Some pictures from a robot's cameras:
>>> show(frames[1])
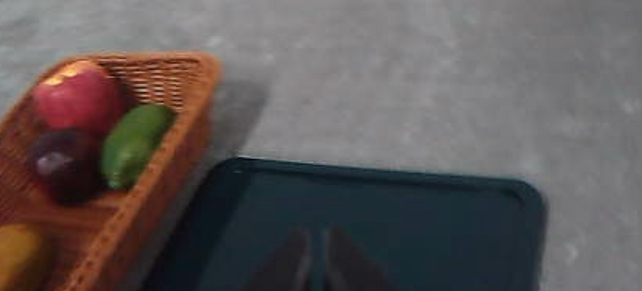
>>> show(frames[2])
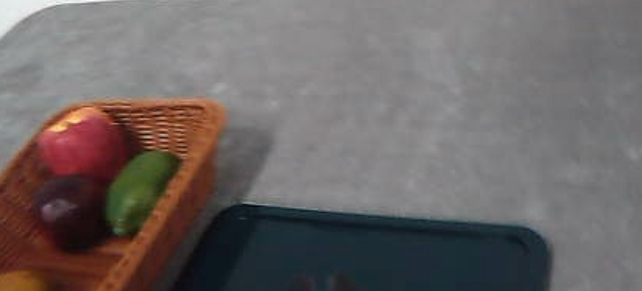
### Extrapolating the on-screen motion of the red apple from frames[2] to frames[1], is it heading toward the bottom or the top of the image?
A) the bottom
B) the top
B

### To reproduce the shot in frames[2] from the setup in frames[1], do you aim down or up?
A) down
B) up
B

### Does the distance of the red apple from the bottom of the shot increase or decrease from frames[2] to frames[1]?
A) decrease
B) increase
B

